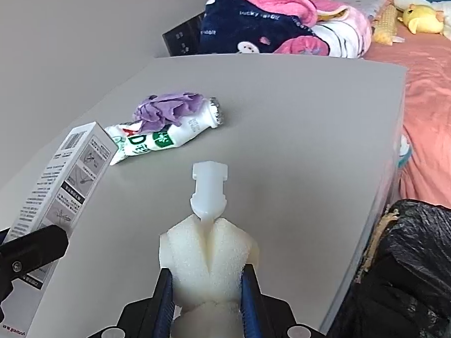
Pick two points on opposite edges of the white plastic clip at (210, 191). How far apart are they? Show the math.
Real size ~ 1.5 cm
Edge pixels: (193, 191), (223, 192)
Size in the image = sqrt((223 - 193)**2 + (192 - 191)**2) = 30 px
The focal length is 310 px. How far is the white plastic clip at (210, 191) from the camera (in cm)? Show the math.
Distance from the camera = focal length * real size / size in the image = 310 * 1.5 / 30 = 15.5 cm
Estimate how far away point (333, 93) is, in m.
0.324
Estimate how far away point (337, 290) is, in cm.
17.9
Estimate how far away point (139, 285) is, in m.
0.228
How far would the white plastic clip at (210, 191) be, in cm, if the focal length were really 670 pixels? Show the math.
Distance from the camera = focal length * real size / size in the image = 670 * 1.5 / 30 = 33.5 cm
